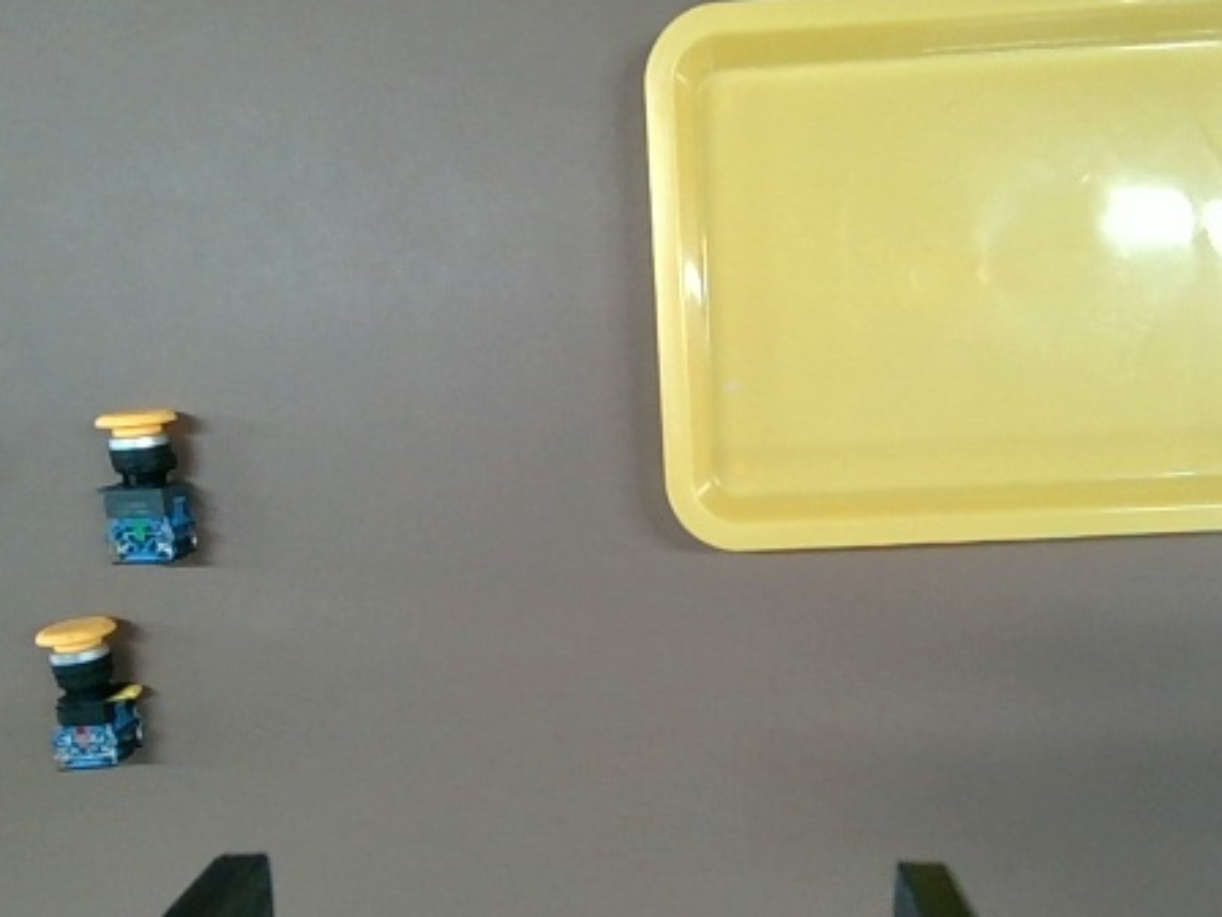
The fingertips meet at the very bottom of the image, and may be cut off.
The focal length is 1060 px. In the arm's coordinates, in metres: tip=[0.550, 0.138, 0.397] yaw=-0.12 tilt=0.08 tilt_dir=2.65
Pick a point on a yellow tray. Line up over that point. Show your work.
Yellow tray: pixel (986, 528)
Going straight down, the gripper lands at: (689, 546)
Error right in the image ≈ 0.149 m
Error up in the image ≈ 0.013 m
Image right, in the arm's axes = (cos(yaw), sin(yaw)) = (cos(-0.12), sin(-0.12)) = (0.993, -0.120)
Image up, in the arm's axes = (-sin(yaw), cos(yaw)) = (0.120, 0.993)
Move = error right × image right + error up × image up = 0.149 × (0.993, -0.120) + 0.013 × (0.120, 0.993) = (0.150, -0.005) m
New position = tip + move = (0.550, 0.138) + (0.150, -0.005) = (0.700, 0.133) m
Distance to move = √(0.150² + (-0.005)²) = 0.150 m
Already lined up (within 0.02 m)? 0.150 ≥ 0.02, so no
